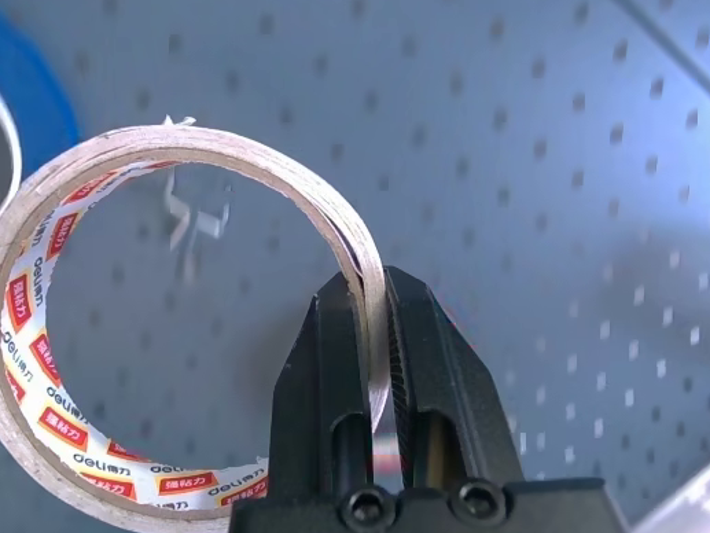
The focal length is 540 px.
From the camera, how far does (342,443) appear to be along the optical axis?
0.263 ft

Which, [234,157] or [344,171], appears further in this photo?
[344,171]

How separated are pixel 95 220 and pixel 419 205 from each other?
14.4cm

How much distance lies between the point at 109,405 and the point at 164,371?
0.116 ft

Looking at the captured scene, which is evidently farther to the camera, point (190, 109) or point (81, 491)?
point (190, 109)

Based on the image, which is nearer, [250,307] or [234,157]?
[234,157]

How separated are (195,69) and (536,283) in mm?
184

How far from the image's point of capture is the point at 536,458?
314mm

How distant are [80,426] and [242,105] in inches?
5.43

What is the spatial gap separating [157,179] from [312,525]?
0.197 meters

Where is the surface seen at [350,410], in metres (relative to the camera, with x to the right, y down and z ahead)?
(-0.001, 0.022, 0.083)

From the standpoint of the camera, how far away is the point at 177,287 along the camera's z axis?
0.249 metres

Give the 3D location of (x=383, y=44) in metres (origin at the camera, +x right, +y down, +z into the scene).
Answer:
(0.012, -0.089, 0.216)

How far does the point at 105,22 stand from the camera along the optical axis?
203mm

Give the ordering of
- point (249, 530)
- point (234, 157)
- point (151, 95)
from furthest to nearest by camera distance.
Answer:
point (151, 95) → point (234, 157) → point (249, 530)

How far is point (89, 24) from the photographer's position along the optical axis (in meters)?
0.203

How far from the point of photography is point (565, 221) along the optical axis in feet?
0.838

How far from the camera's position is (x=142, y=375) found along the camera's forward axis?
26.5 centimetres

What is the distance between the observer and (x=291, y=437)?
0.268ft

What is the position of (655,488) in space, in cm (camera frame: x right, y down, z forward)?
(18.4, 13.6, 33.6)

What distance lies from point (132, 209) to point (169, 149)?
5.13 inches

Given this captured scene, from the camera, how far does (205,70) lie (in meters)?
0.214

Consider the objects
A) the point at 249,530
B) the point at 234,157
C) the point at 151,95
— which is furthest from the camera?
the point at 151,95
